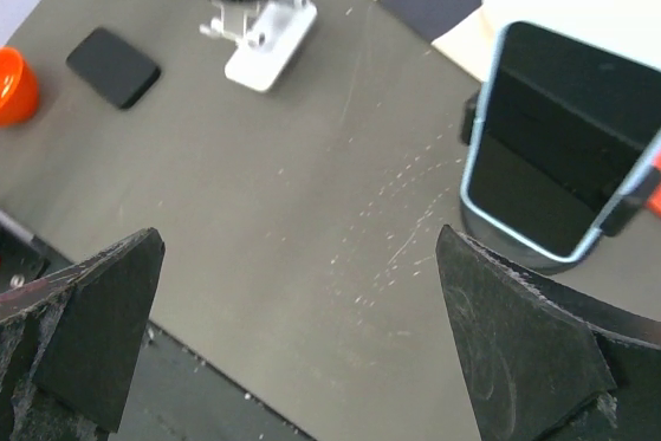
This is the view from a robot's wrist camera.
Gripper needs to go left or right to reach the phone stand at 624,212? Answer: right
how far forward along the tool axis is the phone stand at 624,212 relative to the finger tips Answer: approx. 3.9 cm
